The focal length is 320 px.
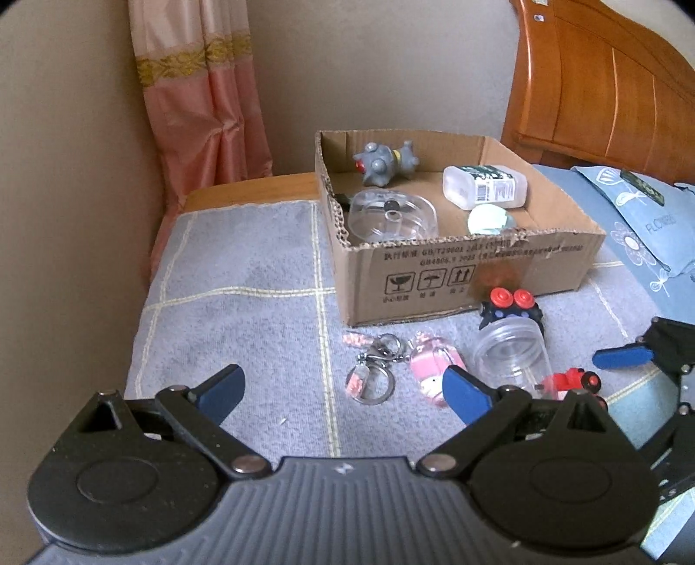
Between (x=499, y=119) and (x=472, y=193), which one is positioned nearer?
(x=472, y=193)

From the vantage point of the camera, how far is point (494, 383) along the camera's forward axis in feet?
0.69

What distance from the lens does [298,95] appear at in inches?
30.29

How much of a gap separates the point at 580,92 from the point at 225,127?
36.30 inches

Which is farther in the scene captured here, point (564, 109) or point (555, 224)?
point (564, 109)

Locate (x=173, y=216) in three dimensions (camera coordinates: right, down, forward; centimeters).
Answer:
(-36.4, -16.3, 61.2)

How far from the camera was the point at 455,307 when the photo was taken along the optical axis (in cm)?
24.9

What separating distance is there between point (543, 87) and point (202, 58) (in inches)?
31.14

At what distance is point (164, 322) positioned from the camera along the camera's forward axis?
24.0 cm

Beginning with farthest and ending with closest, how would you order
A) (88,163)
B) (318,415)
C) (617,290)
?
1. (88,163)
2. (617,290)
3. (318,415)

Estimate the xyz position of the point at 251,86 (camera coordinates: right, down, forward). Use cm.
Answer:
(-20.2, -44.9, 58.1)

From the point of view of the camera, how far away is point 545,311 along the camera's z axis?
257 mm

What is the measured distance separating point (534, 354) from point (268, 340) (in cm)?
19.0

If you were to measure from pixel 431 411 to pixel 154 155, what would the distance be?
69.3 cm

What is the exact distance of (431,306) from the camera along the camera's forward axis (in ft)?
0.79

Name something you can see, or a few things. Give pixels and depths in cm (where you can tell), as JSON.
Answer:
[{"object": "blanket", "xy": [243, 304], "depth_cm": 25.4}, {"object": "wooden headboard", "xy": [607, 79]}, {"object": "pink keychain", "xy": [430, 364], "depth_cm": 19.5}, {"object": "ring keychains", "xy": [374, 369]}, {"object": "open cardboard box", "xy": [457, 270], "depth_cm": 21.7}, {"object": "clear dome lid", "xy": [390, 215]}]

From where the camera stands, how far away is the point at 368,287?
21.3 cm

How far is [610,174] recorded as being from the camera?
612 mm
